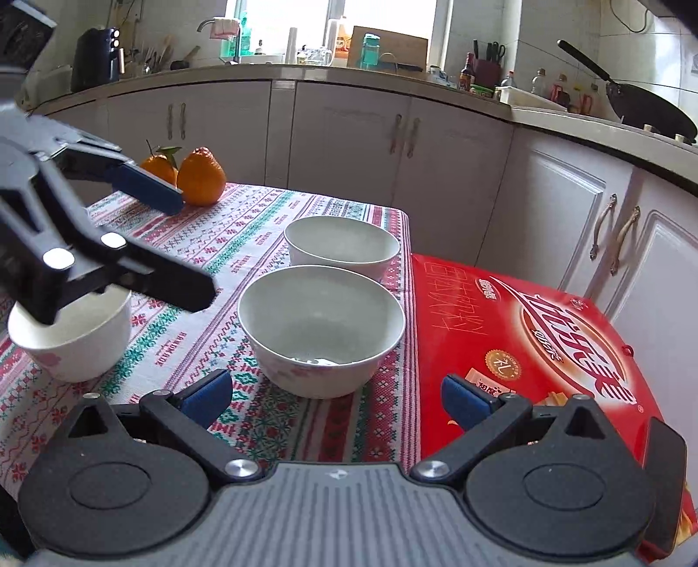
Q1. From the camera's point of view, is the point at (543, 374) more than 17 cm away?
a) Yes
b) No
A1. a

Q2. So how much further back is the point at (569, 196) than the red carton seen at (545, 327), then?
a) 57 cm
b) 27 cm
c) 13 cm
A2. b

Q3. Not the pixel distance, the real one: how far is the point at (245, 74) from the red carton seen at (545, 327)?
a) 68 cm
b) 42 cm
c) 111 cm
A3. c

